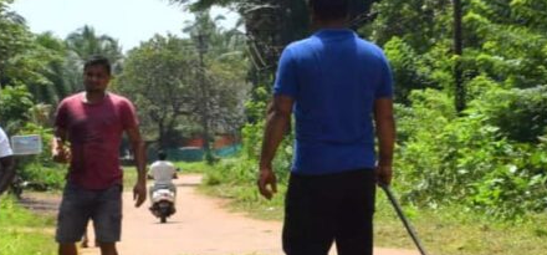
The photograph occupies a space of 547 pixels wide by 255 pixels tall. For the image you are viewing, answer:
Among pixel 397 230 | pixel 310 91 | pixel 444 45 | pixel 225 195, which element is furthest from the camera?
pixel 225 195

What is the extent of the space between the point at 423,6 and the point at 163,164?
1379 cm

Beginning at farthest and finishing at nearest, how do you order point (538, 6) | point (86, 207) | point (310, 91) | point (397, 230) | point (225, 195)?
point (225, 195), point (538, 6), point (397, 230), point (86, 207), point (310, 91)

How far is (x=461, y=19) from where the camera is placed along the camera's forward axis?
1233 inches

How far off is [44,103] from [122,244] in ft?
182

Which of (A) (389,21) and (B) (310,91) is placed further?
(A) (389,21)

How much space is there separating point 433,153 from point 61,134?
15549 millimetres

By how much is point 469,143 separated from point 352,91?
690 inches

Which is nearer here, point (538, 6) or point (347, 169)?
point (347, 169)

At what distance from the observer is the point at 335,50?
784cm

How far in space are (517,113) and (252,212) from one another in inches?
380

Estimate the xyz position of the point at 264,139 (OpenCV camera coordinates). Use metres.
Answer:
(-0.05, 0.06, 8.00)

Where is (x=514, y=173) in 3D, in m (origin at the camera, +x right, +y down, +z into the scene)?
(3.44, 0.66, 22.53)

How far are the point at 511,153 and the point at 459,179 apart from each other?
1.18m

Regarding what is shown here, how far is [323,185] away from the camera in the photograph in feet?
25.6

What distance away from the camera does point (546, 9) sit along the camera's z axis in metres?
26.0

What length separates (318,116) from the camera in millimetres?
7800

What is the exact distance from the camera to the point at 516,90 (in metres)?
24.3

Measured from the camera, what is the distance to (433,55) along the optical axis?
34153mm

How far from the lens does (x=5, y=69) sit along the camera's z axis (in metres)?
38.3

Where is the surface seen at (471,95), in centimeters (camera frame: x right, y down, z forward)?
(364, -59, 2893)

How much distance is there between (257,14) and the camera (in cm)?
5577

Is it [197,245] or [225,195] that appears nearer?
[197,245]
